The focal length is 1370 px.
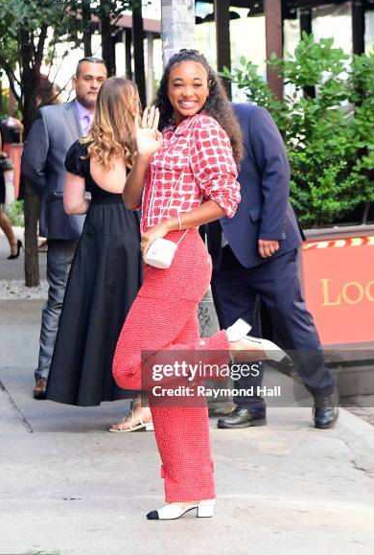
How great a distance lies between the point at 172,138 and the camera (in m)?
5.31

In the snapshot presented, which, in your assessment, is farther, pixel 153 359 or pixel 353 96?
pixel 353 96

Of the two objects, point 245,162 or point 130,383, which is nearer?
point 130,383

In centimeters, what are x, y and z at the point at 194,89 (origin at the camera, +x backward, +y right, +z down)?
(-533, 3, -73)

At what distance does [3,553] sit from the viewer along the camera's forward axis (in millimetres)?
4789

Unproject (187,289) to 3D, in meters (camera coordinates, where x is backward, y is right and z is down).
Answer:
(-5.16, 0.00, 0.04)

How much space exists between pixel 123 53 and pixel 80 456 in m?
12.2

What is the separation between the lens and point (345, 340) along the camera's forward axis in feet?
27.2

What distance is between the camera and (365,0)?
43.0ft

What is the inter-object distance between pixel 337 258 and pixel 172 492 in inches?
126

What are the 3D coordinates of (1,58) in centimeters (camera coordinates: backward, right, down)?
(-1285, -174, -205)

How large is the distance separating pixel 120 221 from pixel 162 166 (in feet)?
6.09

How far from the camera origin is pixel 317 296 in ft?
26.8

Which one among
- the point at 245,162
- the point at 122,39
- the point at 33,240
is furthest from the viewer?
the point at 122,39

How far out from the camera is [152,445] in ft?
22.2

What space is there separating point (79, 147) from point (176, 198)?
6.17ft

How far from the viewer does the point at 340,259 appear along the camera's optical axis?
8174 millimetres

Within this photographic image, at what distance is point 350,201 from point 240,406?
3012 millimetres

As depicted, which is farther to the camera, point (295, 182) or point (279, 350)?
point (295, 182)

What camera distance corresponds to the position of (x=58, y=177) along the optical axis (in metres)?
8.05

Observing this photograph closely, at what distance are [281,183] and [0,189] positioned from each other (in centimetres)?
914

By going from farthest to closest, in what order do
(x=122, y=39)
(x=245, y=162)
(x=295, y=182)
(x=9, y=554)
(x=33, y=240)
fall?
(x=122, y=39), (x=33, y=240), (x=295, y=182), (x=245, y=162), (x=9, y=554)

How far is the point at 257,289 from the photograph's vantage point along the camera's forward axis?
7.11 metres
